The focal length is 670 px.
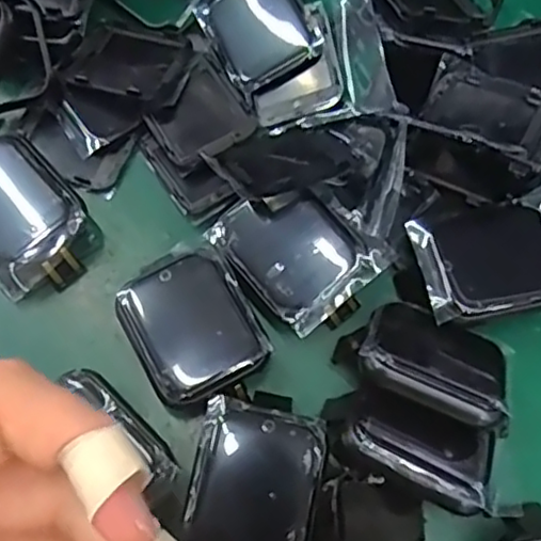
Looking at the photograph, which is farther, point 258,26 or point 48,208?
point 258,26

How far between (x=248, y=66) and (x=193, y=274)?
0.080 meters

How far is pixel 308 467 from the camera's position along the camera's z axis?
0.610 ft

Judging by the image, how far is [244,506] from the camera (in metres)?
0.183

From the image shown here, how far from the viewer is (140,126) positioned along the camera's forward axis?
23.2 cm

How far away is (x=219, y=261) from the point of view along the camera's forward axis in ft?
0.675

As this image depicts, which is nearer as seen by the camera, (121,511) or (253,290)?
(121,511)

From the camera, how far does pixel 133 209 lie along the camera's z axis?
0.749 feet

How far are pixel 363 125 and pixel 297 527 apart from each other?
129 mm

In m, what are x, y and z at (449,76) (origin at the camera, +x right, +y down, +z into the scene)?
(0.058, -0.063, 0.223)

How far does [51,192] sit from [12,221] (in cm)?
1.5

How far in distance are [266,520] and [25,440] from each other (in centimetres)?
8.1

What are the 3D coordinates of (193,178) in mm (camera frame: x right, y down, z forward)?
(-26, -31, 225)

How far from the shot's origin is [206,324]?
198mm

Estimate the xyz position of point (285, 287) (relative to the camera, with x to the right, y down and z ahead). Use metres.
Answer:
(0.004, 0.005, 0.204)

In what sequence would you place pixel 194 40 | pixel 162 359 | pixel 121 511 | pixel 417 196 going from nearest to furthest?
pixel 121 511
pixel 162 359
pixel 417 196
pixel 194 40

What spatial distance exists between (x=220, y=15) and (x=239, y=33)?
0.012 m

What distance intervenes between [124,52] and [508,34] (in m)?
0.136

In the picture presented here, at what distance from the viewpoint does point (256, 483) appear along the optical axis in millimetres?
185

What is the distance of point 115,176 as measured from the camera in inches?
9.09

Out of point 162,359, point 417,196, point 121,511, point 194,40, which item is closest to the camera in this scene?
point 121,511

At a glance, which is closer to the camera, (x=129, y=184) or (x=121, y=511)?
(x=121, y=511)

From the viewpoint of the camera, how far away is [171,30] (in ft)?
0.798
